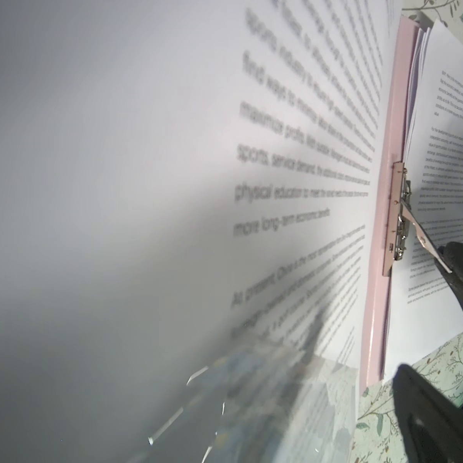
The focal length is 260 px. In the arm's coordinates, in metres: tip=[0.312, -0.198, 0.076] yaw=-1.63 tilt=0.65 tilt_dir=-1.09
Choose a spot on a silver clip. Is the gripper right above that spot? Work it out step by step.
Silver clip: at (396, 217)
Spot straight below the gripper: (201, 315)
Offset right in the image ≈ 0.178 m
Offset up in the image ≈ 0.042 m
Image right, in the arm's axes = (cos(yaw), sin(yaw)) = (cos(-1.63), sin(-1.63)) = (-0.059, -0.998)
Image up, in the arm's axes = (-sin(yaw), cos(yaw)) = (0.998, -0.059)
Move = offset right · image right + offset up · image up = 0.178 · (-0.059, -0.998) + 0.042 · (0.998, -0.059) = (0.031, -0.180) m
New position = tip + move = (0.312, -0.198) + (0.031, -0.180) = (0.343, -0.378) m
Length of the move = √(0.031² + (-0.180)²) = 0.183 m
Lined up (within 0.02 m)? 0.183 ≥ 0.02, so no
